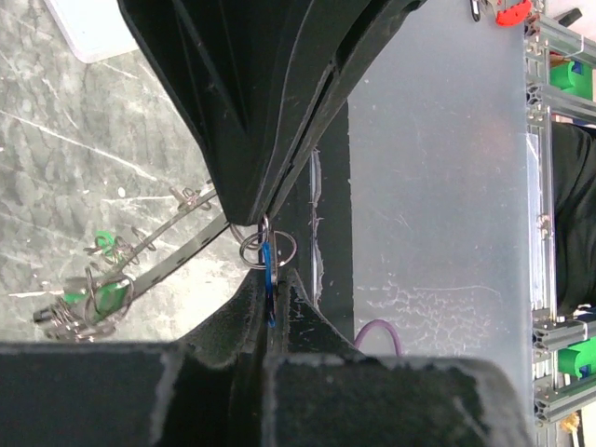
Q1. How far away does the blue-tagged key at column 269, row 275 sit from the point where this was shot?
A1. 125 millimeters.

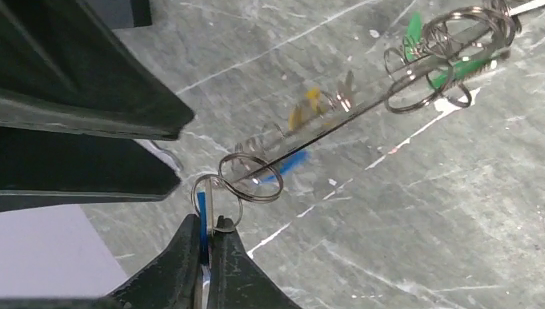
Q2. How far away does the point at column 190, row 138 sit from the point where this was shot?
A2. 518 millimeters.

